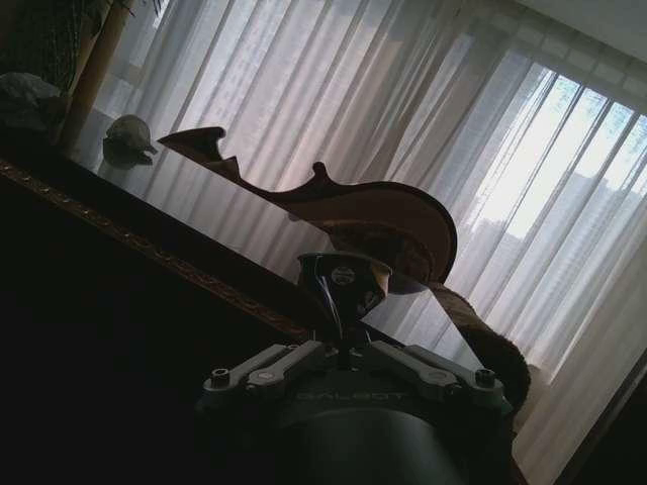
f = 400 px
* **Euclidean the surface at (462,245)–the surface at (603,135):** 1.07 metres
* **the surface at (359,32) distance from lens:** 2.49 metres
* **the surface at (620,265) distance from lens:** 2.46 metres
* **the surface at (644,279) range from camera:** 1.83 metres
